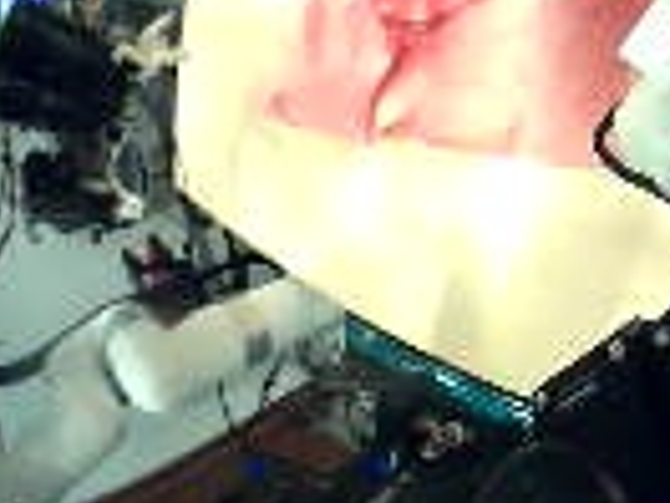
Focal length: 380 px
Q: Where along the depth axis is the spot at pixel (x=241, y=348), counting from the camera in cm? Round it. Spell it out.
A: Fifty-four centimetres.
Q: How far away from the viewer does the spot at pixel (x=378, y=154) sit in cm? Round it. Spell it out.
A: Forty-two centimetres.
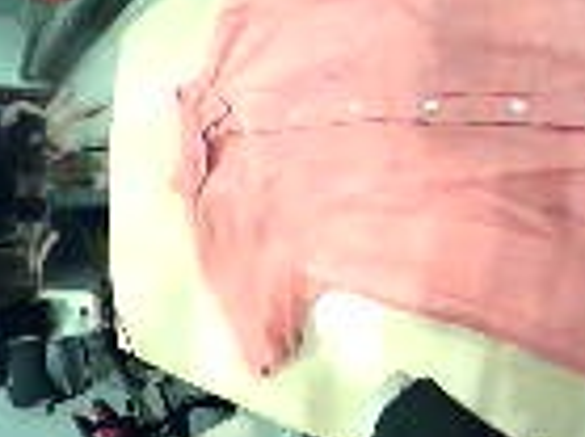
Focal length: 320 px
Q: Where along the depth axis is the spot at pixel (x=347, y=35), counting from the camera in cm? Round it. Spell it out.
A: Thirty-five centimetres.
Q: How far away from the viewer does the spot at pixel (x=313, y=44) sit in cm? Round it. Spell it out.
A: Thirty-seven centimetres.
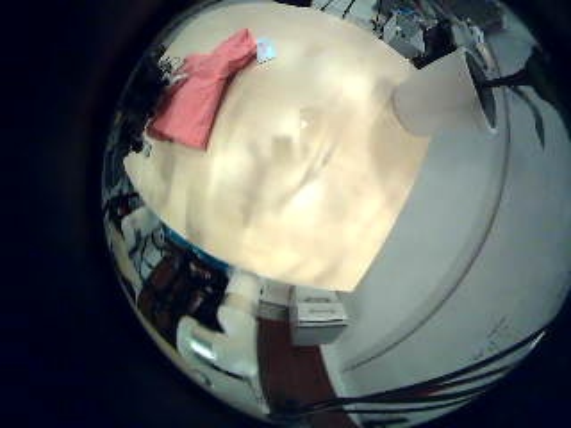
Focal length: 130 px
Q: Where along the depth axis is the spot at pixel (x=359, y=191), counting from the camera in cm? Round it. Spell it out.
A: Thirty-three centimetres.
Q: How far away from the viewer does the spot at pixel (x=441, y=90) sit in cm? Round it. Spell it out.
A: Seventeen centimetres.
